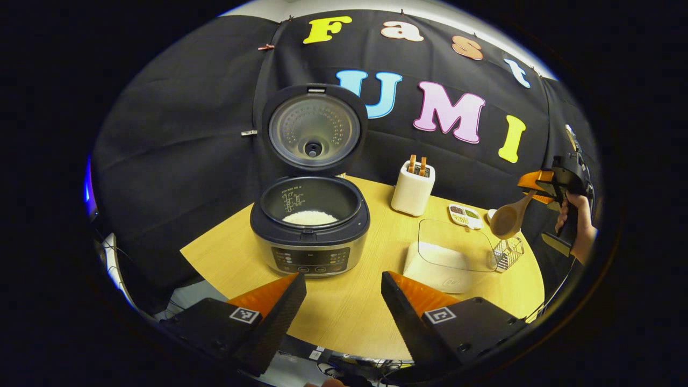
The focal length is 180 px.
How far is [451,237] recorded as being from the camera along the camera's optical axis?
0.423m

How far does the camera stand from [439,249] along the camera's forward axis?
380mm

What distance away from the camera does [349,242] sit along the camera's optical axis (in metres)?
0.255

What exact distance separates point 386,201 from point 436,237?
10.83 inches

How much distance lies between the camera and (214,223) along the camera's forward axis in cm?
75.5

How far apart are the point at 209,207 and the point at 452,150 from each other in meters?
1.286

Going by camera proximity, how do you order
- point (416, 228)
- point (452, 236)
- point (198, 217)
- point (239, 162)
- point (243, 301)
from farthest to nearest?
point (239, 162) > point (198, 217) > point (416, 228) > point (452, 236) > point (243, 301)

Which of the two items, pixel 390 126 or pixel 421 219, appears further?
pixel 390 126

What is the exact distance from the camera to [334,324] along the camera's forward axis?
225 mm

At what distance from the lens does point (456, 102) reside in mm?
564

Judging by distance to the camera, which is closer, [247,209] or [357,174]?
[247,209]

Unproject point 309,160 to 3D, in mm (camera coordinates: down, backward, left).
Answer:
(-100, -409, 87)

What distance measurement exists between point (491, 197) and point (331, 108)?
934 mm

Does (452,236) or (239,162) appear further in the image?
(239,162)

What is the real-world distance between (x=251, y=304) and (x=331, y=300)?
0.255m

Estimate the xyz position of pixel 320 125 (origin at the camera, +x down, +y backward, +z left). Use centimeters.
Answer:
(-17.8, -34.9, 5.4)

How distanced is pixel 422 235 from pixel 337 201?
0.266m

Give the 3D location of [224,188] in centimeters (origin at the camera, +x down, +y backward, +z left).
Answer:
(-4.9, -79.1, 67.4)

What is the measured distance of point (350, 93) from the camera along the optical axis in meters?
0.272

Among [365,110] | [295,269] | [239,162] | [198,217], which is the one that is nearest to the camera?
[295,269]

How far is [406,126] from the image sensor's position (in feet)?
2.324

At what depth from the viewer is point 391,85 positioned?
635 mm

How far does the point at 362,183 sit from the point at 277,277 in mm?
594
